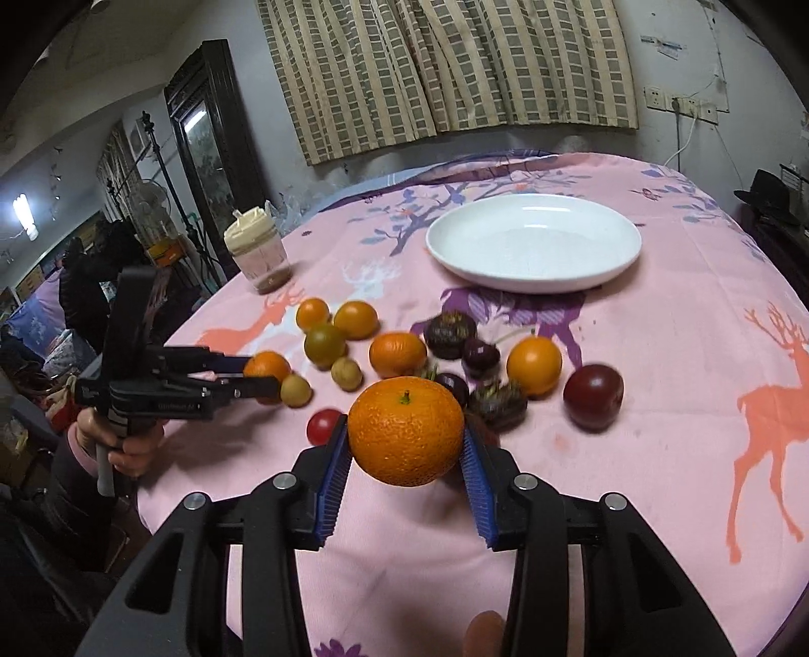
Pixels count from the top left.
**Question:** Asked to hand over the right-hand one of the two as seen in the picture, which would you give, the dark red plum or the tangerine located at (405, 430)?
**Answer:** the dark red plum

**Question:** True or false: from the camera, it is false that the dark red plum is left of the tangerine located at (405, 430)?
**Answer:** true

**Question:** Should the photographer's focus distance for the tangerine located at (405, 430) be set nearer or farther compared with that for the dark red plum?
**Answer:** nearer

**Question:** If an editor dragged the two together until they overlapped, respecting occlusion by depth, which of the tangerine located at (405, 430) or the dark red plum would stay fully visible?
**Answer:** the tangerine

